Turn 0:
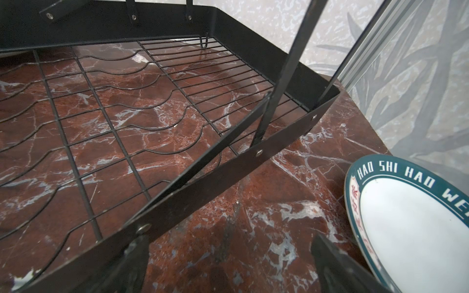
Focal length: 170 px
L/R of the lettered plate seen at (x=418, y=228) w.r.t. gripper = Right.
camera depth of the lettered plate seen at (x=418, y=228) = 0.189 m.
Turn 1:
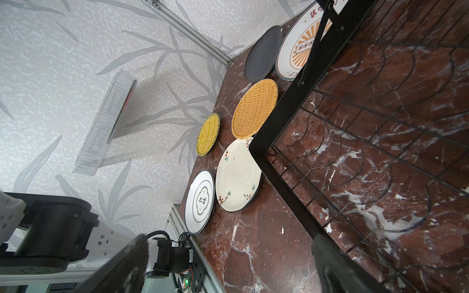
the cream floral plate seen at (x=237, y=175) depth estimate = 0.463 m.
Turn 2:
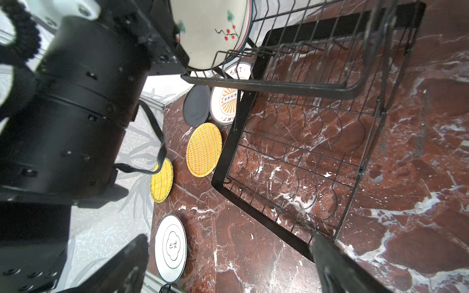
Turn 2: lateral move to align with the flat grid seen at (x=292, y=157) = Right: 0.155 m.
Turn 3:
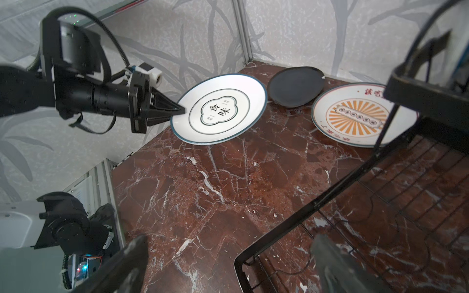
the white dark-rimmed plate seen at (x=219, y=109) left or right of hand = Left.
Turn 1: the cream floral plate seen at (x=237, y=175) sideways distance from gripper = Right: 0.029 m.
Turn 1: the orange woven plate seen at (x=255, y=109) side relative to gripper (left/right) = Right.
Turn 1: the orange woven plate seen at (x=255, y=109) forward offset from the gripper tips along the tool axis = 0.422 m.
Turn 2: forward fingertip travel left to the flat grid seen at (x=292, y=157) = 0.276 m.
